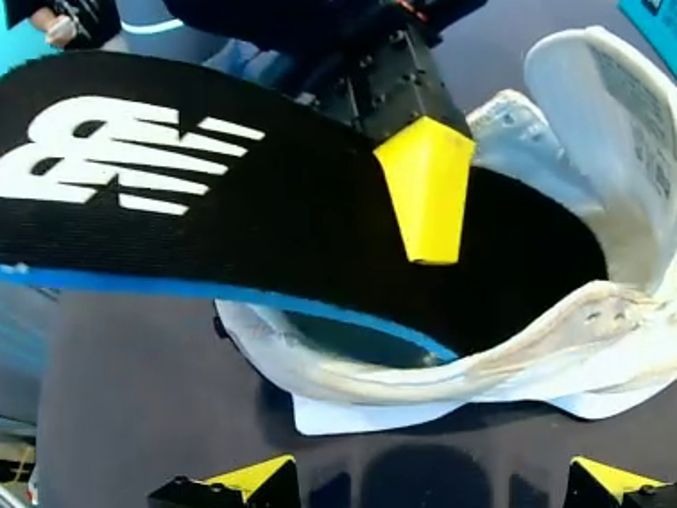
the point at column 165, row 410 z-depth: 21.5 centimetres
the point at column 165, row 410 to the point at column 312, row 480 straight line: 11.1 centimetres
the point at column 149, row 321 rearward offset from the point at column 419, row 435: 7.9 centimetres
farther from camera (the point at column 446, row 143 vs the point at column 312, row 480): the point at column 312, row 480
the point at column 346, row 74 distance from viewpoint: 12.9 centimetres
the point at column 428, row 424 depth (from camera): 17.5 centimetres
